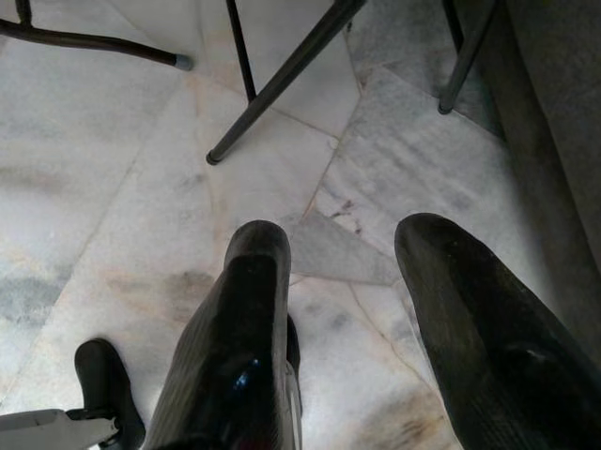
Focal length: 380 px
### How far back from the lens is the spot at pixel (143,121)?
693 millimeters

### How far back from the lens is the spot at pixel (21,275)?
666 millimeters

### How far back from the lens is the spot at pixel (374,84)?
696 millimeters

